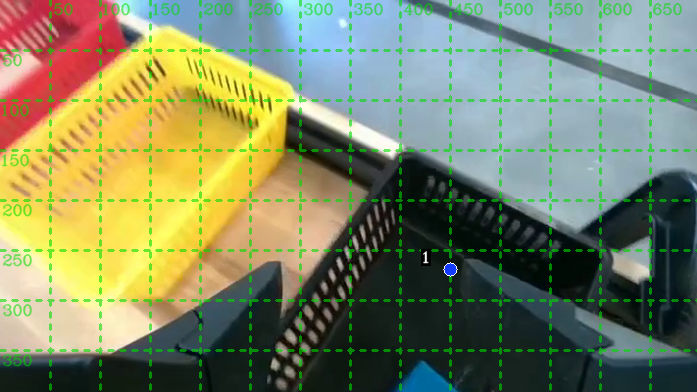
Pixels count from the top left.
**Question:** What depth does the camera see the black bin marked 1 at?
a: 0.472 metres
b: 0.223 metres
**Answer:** b

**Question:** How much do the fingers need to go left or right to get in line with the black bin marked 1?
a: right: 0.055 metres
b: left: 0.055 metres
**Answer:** a

